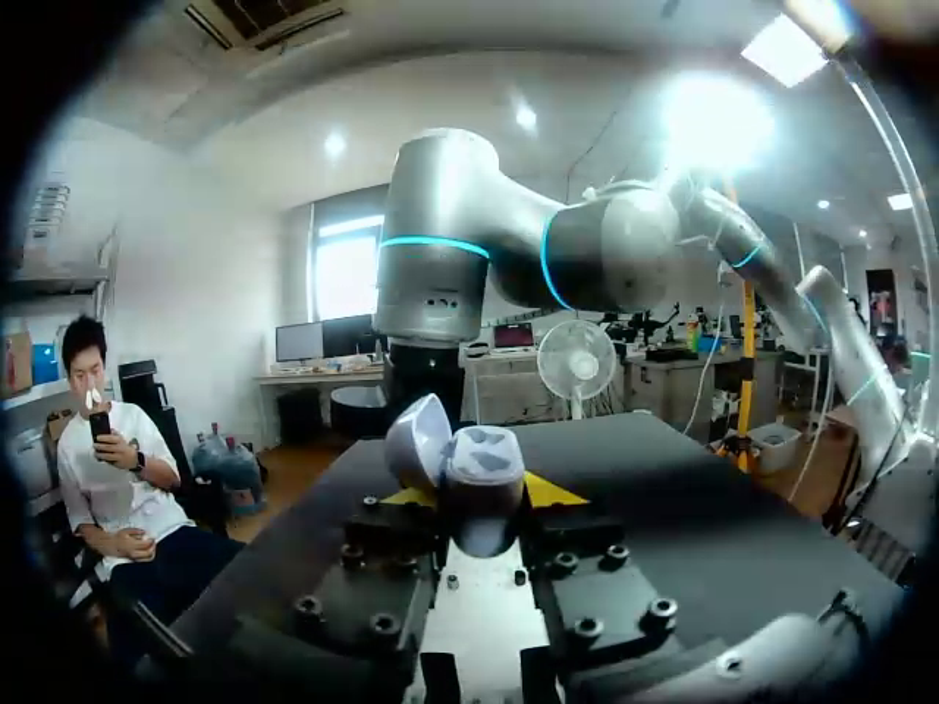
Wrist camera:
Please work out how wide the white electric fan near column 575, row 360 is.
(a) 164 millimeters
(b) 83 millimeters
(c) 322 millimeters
c
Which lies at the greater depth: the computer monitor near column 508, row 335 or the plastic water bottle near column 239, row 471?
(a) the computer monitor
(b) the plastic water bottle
a
